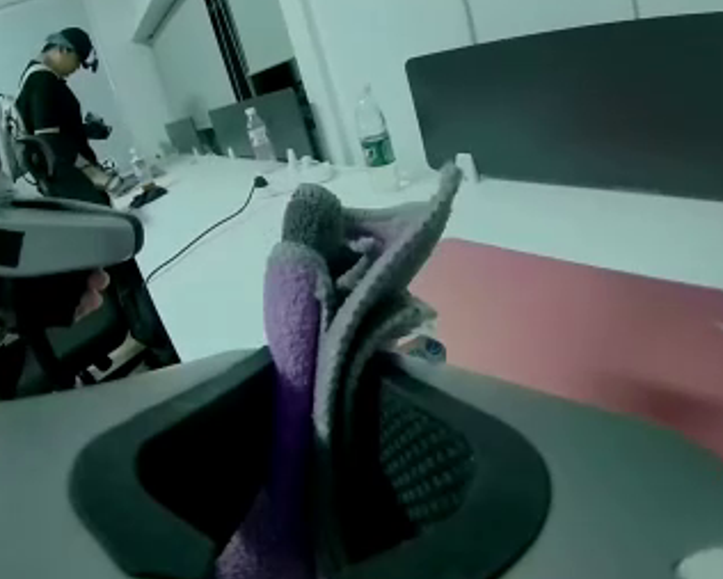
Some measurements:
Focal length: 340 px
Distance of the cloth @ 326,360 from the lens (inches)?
3.7
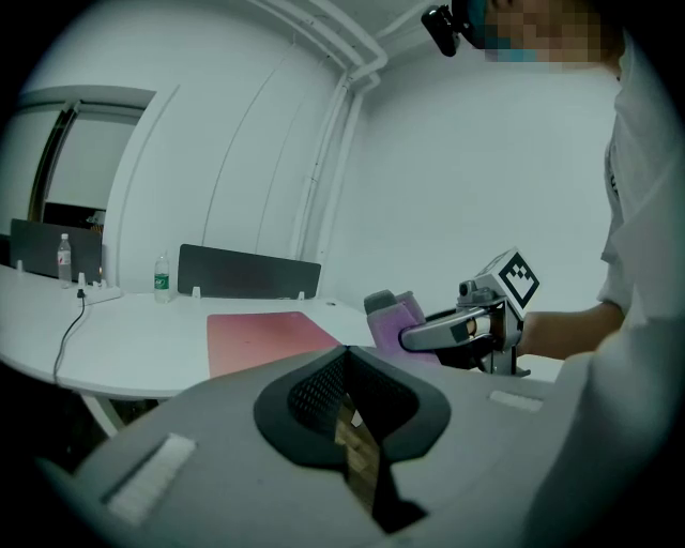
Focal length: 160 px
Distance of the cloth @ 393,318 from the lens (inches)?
7.2
